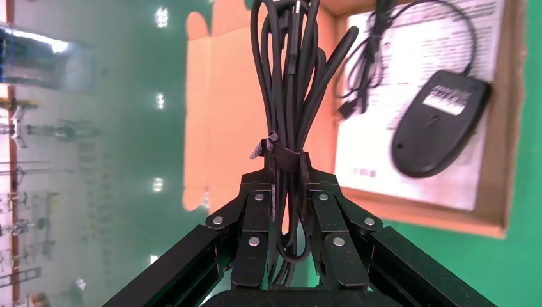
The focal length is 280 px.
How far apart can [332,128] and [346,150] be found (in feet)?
0.104

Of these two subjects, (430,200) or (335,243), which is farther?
(430,200)

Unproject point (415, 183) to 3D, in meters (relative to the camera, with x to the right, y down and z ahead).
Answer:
(0.147, 0.027, 0.284)

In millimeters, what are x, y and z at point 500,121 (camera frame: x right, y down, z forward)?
(198, -30, 239)

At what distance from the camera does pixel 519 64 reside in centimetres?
22.9

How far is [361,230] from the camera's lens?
10.5cm

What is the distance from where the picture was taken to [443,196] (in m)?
0.268

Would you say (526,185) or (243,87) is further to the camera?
(243,87)

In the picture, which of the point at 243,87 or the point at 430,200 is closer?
the point at 430,200

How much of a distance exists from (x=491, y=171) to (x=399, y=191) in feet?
0.267

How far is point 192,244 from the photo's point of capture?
3.80 inches

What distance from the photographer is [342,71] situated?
0.332m

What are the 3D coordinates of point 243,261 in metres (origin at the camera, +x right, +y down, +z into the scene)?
(-0.009, 0.033, 0.088)

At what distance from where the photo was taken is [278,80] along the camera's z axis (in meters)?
0.146

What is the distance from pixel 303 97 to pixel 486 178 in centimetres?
20.5

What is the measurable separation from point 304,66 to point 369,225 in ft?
0.282

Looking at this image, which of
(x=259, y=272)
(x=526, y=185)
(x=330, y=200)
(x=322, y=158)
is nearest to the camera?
(x=259, y=272)

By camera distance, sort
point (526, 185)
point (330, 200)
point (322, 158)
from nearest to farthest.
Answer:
point (330, 200) → point (526, 185) → point (322, 158)

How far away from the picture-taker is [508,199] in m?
0.235

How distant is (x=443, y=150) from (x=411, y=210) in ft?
0.219

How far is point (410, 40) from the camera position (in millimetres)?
285

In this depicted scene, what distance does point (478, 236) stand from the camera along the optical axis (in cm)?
25.4

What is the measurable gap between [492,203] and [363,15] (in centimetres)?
23.3
